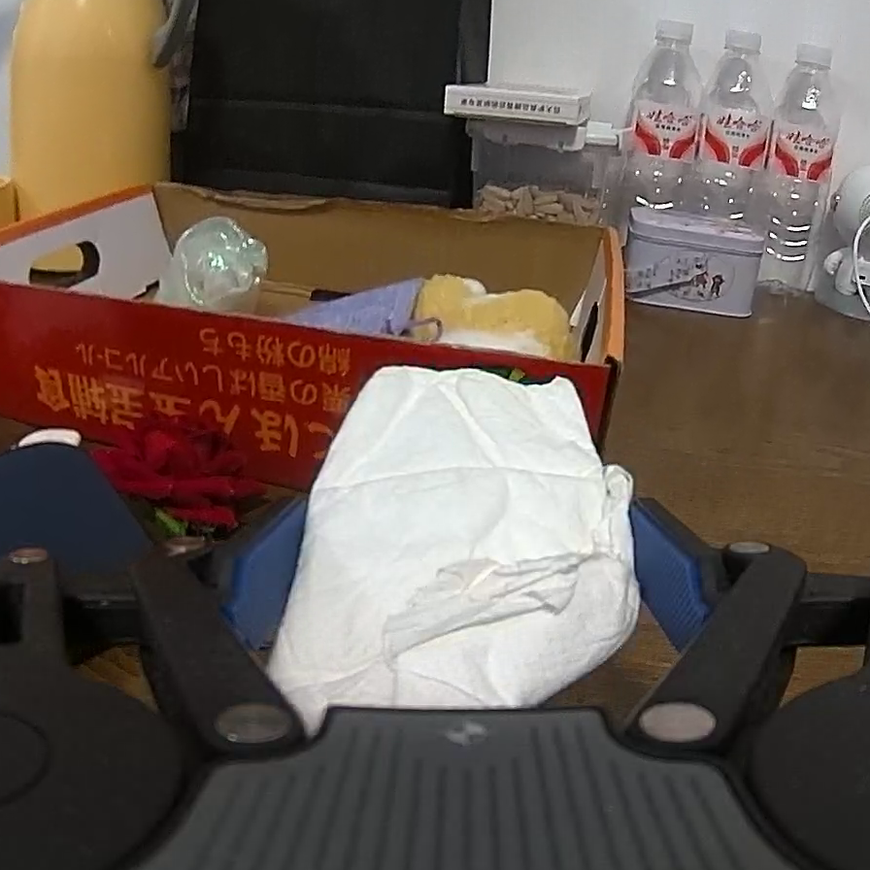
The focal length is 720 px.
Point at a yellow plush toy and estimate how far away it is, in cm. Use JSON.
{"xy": [523, 320], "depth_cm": 31.0}
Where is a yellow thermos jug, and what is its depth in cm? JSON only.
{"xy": [97, 41], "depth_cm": 45.8}
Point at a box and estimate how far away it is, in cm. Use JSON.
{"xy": [86, 356], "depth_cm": 26.8}
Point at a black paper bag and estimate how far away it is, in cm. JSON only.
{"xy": [346, 1], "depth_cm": 54.7}
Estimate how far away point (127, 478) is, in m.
0.223
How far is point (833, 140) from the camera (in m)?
0.552
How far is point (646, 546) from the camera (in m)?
0.126
